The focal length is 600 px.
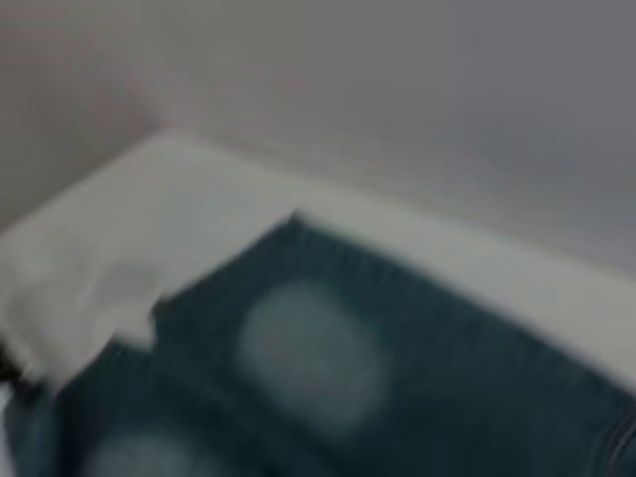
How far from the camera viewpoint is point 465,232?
1.730ft

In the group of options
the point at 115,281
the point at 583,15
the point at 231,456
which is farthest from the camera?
the point at 115,281

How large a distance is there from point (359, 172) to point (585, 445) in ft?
1.035

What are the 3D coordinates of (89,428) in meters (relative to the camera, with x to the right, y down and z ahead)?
(-0.192, 0.155, 0.497)

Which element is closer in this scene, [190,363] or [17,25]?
[190,363]

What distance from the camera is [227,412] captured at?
46.3 cm

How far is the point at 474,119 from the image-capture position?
420 mm

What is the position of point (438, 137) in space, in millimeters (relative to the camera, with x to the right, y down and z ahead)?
(87, -78, 458)

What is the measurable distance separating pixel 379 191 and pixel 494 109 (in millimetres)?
194

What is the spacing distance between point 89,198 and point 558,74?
26.44 inches

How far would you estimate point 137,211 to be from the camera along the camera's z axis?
2.502 feet

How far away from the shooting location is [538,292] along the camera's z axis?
45.3cm

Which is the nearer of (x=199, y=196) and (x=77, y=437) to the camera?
(x=77, y=437)

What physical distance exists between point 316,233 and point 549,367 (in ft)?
0.891

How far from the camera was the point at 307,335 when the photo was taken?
0.499 m

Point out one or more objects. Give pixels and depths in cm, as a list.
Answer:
- grey wall [446,88]: 41.8 cm

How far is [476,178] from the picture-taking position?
0.463 meters

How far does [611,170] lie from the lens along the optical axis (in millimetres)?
370
